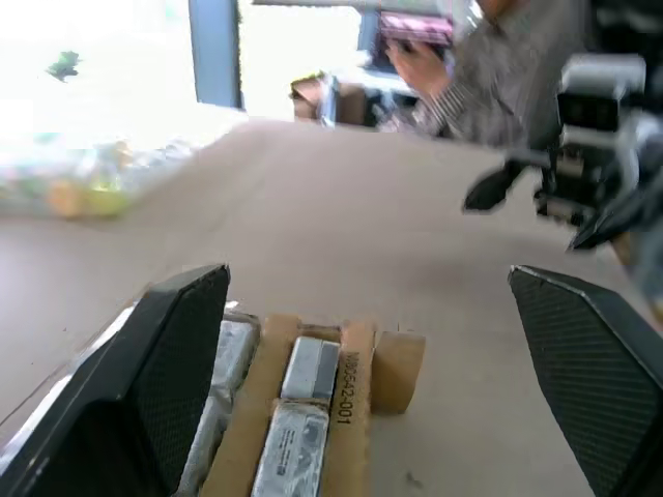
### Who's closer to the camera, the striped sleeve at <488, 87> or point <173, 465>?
It looks like point <173, 465> is nearer.

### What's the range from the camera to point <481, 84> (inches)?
36.9 in from the camera.

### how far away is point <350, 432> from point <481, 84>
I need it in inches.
approx 37.6 in

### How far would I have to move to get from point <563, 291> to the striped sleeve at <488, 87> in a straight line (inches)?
Looks like 39.0 in.

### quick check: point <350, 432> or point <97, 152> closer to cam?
I'd say point <350, 432>.

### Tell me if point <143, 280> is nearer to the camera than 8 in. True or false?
False.

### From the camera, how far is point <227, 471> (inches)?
Roughly 6.1 in.

